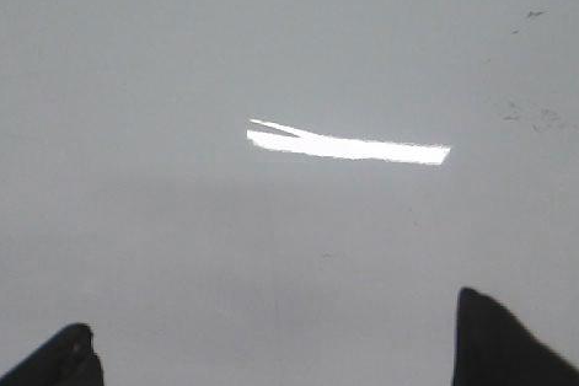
Does the ray from the fingers go within 0.05 metres of the glossy pale grey whiteboard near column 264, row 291? Yes or no?
No.
If we only count the gripper's forward direction, how far is the glossy pale grey whiteboard from the fingertips? (in m) Tell me briefly.
Roughly 0.21 metres.
